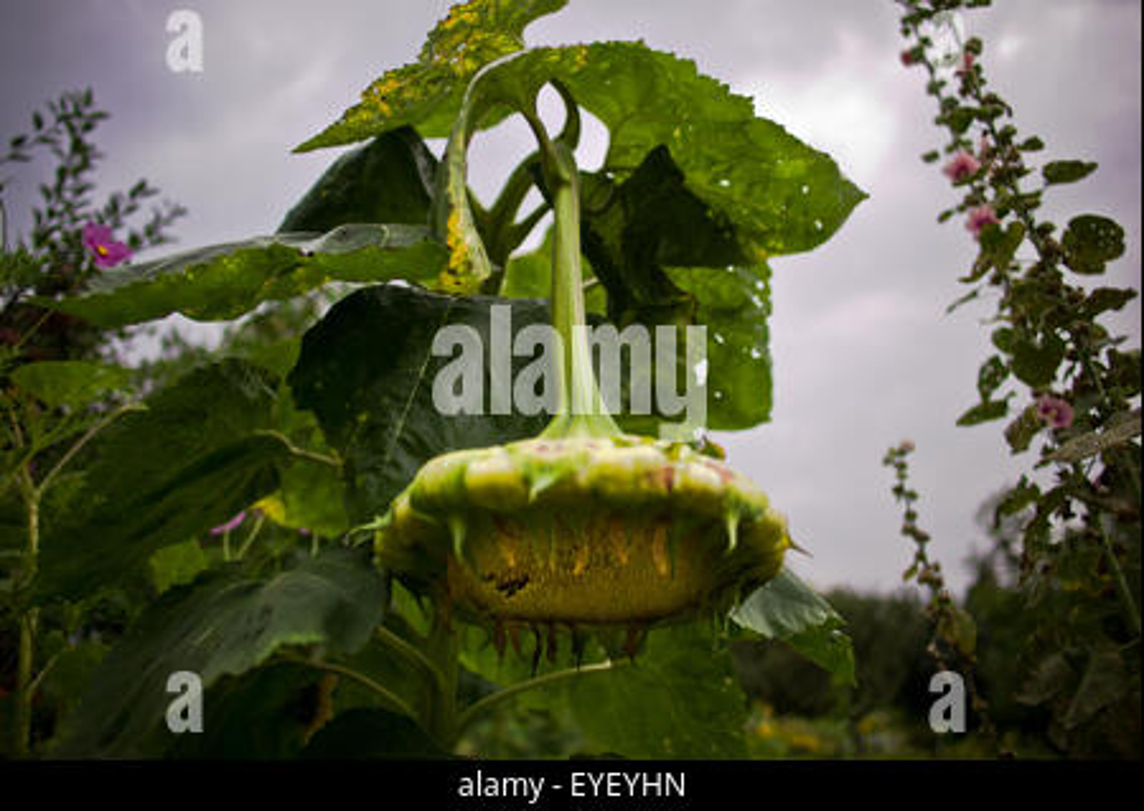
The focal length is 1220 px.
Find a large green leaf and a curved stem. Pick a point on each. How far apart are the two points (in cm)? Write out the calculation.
Large green leaf: at (682, 125), depth: about 77.0 cm
Curved stem: at (570, 301), depth: about 62.6 cm
Gap in the image plane: about 14.1 cm
Depth gap = 77.0 - 62.6 = 14.4 cm
Total distance = sqrt(gap in the image plane^2 + depth gap^2) = sqrt(14.1^2 + 14.4^2) = 20.2 cm
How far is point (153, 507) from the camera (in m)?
0.669
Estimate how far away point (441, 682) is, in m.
0.713
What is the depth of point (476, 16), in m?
0.700
